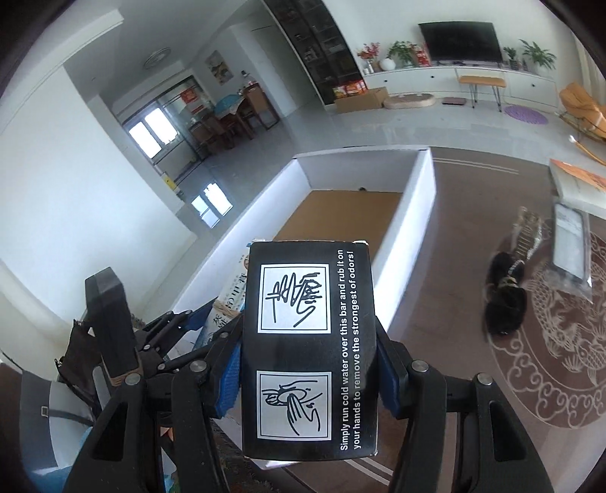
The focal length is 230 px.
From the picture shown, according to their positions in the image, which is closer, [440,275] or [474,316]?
[474,316]

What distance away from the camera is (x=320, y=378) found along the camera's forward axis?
0.084 meters

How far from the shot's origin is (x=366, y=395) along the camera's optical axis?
80 mm

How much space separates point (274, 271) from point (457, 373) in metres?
0.249

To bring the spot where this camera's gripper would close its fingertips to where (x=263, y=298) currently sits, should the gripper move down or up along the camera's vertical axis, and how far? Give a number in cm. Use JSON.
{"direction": "up", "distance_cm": 2.0}

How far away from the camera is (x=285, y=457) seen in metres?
0.069

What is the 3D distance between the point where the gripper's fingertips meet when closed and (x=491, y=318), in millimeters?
224

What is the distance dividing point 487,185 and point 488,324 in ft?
0.944

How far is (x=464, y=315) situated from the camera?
0.243 metres

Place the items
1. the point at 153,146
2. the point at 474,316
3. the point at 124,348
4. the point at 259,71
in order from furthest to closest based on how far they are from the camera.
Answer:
the point at 153,146, the point at 259,71, the point at 474,316, the point at 124,348

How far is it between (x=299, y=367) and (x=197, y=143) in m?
5.724

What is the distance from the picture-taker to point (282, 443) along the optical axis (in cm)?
7.2

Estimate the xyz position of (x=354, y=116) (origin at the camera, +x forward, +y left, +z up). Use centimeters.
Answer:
(241.0, -58.5, 175.8)

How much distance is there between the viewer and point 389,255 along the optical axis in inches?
9.18

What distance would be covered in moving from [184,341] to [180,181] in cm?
509.6

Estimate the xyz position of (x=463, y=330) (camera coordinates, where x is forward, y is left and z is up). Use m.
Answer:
(0.232, -0.194, -0.086)

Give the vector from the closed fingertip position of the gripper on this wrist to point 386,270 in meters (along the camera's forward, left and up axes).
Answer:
(0.100, -0.080, 0.027)

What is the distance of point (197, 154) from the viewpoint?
4600 millimetres

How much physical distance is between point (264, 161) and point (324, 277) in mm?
2954

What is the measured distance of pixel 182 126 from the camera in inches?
165.21

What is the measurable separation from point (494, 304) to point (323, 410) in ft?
0.793

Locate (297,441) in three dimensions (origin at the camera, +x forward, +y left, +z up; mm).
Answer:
(73, 4, -72)

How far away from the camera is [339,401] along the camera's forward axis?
8.0cm

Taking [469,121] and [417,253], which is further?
[469,121]

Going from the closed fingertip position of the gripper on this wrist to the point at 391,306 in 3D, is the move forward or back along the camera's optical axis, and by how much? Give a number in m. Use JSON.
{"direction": "forward", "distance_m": 0.152}

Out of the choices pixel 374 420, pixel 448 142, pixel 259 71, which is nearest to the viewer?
pixel 374 420

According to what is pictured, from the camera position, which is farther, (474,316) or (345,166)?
(345,166)
